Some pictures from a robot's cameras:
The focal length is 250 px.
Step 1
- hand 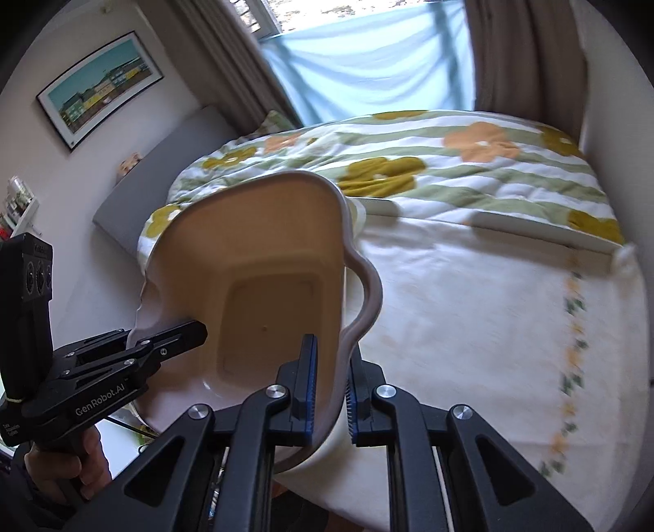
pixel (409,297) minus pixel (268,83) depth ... -90.4 centimetres.
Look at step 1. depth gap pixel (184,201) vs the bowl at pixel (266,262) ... 86.3 centimetres.
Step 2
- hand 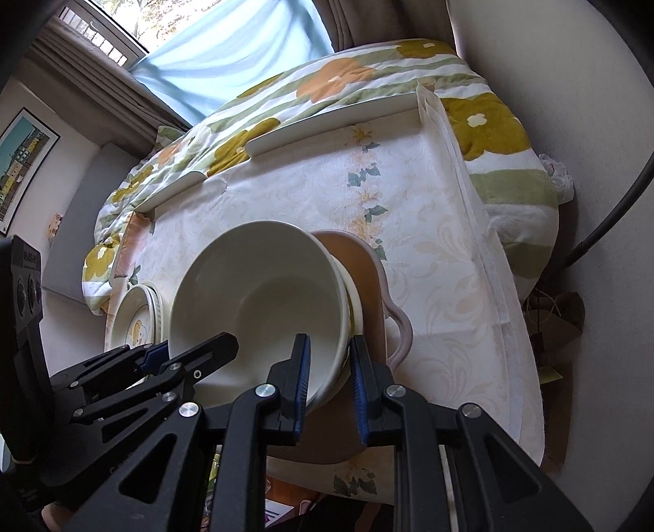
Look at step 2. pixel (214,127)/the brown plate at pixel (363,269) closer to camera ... The brown plate at pixel (363,269).
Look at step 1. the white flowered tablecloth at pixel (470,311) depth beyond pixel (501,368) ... 4.8 centimetres.
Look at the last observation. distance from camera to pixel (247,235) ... 13.9 centimetres.
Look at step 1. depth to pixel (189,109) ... 120.0 centimetres.
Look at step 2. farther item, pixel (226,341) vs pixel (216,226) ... Pixel (216,226).
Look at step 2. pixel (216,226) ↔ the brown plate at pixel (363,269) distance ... 26.1 centimetres.
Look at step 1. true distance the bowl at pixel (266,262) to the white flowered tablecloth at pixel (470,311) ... 22.1 centimetres.
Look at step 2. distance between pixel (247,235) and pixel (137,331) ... 30.9 centimetres.
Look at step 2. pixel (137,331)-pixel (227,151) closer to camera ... Pixel (137,331).
